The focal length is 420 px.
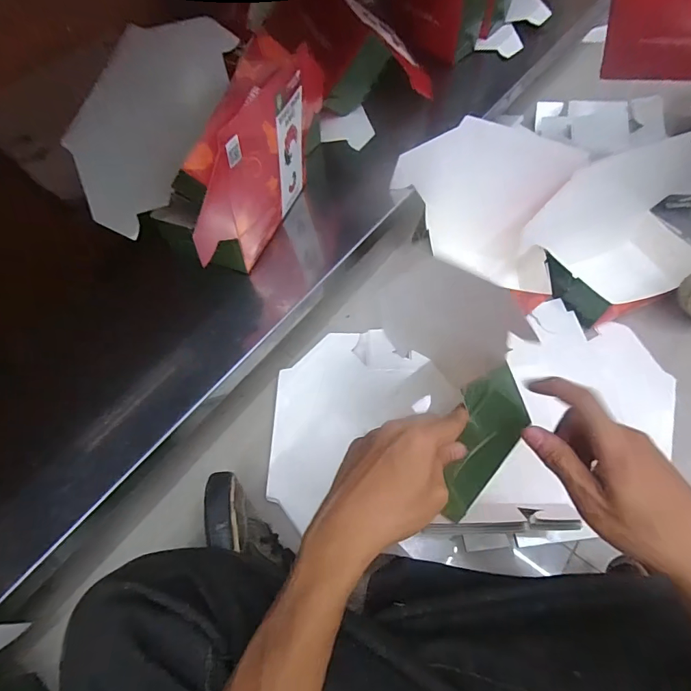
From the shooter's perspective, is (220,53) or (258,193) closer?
(258,193)

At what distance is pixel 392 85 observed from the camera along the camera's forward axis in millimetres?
640

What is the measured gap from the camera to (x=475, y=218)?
1.992 ft

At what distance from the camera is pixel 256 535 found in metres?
0.426

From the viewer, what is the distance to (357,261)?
0.615 m

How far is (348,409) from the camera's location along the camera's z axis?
1.861 feet

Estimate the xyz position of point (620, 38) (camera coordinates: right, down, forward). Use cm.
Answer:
(32.4, -36.1, 49.9)

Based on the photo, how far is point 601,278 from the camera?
2.153 feet

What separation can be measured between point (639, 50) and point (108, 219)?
0.638m

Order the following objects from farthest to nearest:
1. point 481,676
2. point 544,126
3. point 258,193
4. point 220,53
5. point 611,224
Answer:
point 544,126 > point 611,224 > point 220,53 > point 258,193 > point 481,676

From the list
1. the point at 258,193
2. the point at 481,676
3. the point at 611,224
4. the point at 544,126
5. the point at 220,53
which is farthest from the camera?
the point at 544,126

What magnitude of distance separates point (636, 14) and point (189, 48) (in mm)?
509

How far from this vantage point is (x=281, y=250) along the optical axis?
557mm

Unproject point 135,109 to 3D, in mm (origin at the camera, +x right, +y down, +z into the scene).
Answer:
(-235, -265, 478)

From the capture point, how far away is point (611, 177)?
2.063ft

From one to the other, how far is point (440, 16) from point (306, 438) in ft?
2.241

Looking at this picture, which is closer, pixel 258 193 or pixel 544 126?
pixel 258 193

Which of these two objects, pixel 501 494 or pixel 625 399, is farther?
pixel 625 399

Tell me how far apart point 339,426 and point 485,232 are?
0.354 meters

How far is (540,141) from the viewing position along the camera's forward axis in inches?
20.56

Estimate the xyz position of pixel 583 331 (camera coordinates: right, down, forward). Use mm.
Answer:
(334, -19, 582)

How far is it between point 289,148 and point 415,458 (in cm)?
38.2

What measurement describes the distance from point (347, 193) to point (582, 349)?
1.505 ft
